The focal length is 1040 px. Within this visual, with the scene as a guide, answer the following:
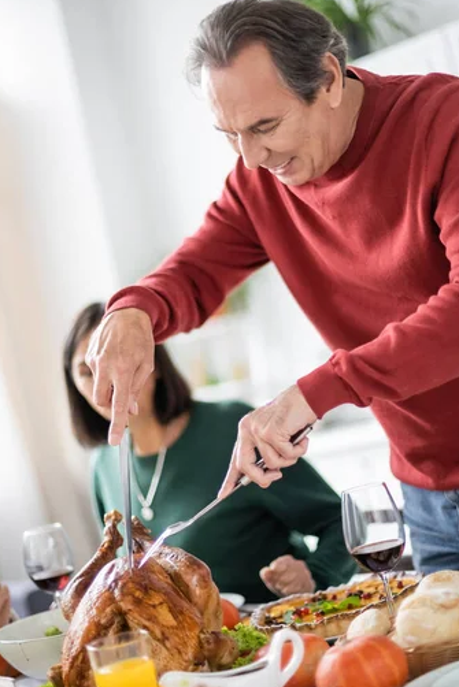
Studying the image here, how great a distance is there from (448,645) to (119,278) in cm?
351

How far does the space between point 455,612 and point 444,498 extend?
0.57 meters

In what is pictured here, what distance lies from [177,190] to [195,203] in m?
0.13

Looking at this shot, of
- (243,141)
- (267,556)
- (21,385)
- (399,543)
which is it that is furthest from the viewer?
(21,385)

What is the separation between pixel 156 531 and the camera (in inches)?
95.6

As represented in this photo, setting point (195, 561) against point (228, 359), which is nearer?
point (195, 561)

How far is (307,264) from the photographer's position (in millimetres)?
1807

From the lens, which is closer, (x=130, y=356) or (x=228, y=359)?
(x=130, y=356)

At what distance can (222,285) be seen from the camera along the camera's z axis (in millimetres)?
1907

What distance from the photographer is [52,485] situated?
420cm

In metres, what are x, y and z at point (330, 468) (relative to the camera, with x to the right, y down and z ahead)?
(0.38, 0.46, 3.87)

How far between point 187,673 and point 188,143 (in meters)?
3.77

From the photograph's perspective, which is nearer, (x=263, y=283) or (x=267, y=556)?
(x=267, y=556)

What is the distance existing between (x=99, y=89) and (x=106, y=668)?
392cm

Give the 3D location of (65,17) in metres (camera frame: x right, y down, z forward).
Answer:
(-0.71, -1.41, 4.47)

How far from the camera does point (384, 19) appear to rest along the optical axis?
150 inches

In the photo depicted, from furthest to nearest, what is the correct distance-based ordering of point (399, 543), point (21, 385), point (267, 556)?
point (21, 385)
point (267, 556)
point (399, 543)

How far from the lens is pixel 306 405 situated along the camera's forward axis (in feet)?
4.27

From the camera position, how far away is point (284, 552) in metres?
2.26

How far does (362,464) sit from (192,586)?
99.2 inches

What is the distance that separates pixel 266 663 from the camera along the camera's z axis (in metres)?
1.07

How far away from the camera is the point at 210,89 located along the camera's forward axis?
1.49 meters

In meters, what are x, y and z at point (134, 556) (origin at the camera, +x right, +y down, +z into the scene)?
(-0.13, 0.28, 1.39)
